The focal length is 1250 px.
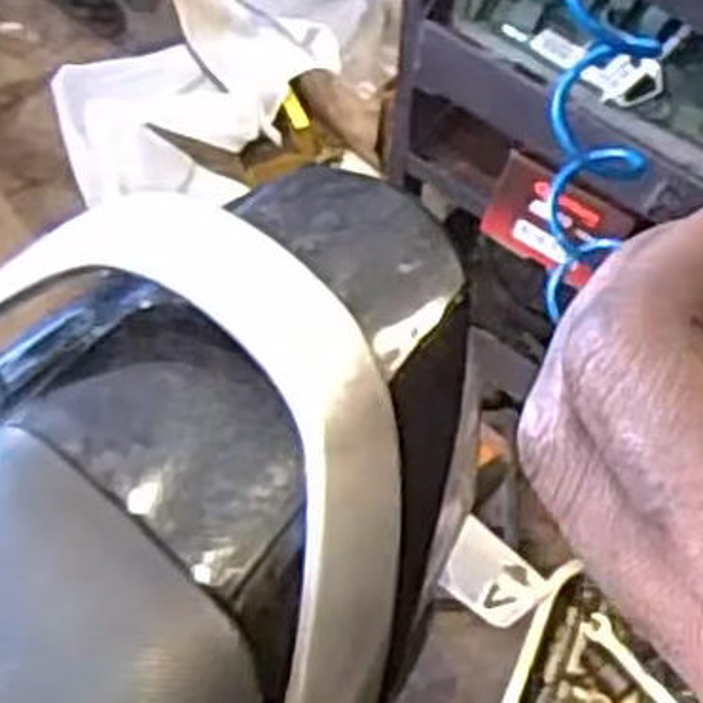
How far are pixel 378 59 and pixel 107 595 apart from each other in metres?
1.18

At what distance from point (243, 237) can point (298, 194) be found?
66 millimetres

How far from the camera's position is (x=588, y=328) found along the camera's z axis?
0.14 meters

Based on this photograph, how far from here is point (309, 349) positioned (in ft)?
1.57

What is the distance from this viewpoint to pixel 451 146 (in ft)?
3.75

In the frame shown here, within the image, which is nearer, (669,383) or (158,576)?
(669,383)

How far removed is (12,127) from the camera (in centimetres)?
168.7

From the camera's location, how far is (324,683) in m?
0.47

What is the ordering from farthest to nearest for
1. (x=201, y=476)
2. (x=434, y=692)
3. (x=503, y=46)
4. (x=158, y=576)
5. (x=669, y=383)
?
(x=434, y=692) > (x=503, y=46) > (x=201, y=476) > (x=158, y=576) > (x=669, y=383)

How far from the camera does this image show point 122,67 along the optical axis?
5.075 feet

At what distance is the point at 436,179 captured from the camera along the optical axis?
3.783 ft

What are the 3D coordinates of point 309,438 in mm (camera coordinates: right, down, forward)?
(-14, 32, 472)

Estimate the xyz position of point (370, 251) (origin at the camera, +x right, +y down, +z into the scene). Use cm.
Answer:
(0.9, -4.4, 54.3)

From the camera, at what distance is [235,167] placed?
5.160 ft

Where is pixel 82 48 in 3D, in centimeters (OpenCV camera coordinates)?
(-35.8, -40.9, 171.8)

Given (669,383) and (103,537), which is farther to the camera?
(103,537)

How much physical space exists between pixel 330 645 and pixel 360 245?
170 millimetres

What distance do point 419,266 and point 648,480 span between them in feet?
1.32

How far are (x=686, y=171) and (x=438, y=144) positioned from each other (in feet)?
0.97

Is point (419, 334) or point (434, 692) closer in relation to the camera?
point (419, 334)

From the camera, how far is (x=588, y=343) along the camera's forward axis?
0.473 feet

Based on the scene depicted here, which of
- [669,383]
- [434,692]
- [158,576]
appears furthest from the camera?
[434,692]

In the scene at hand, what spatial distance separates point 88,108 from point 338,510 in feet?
3.83
